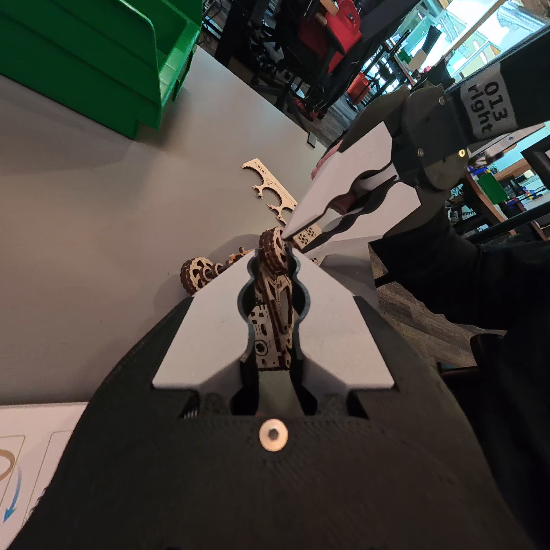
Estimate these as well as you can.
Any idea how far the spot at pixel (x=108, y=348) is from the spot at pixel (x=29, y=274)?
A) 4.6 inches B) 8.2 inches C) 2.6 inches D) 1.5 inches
C)
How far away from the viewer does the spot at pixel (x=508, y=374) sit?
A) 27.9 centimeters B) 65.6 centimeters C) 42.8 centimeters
A)
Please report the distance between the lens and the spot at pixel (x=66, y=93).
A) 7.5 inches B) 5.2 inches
A)
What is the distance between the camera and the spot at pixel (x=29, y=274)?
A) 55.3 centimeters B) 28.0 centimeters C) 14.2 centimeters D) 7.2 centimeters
C)
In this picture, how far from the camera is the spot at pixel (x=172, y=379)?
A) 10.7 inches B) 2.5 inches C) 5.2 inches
B)
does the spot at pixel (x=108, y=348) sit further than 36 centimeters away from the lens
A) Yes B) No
B)
